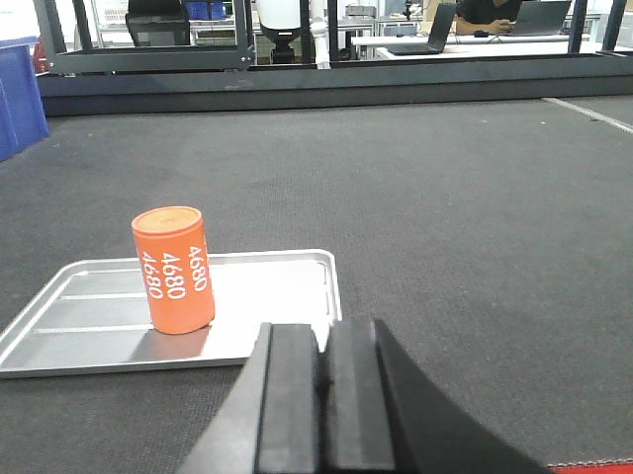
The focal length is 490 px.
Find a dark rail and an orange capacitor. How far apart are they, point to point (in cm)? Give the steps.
Dark rail: pixel (297, 94), depth ≈ 101.8 cm
Orange capacitor: pixel (174, 270), depth ≈ 32.5 cm
Offset in the image plane ≈ 30.0 cm
Depth offset = 101.8 − 32.5 = 69.3 cm
Total distance = √(offset in the image plane² + depth offset²) = √(30.0² + 69.3²) = 75.5 cm
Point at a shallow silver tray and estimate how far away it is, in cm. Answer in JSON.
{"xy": [79, 315], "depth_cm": 37.2}
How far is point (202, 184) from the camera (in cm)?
64.0
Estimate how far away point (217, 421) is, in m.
0.082
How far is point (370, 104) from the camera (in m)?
1.022
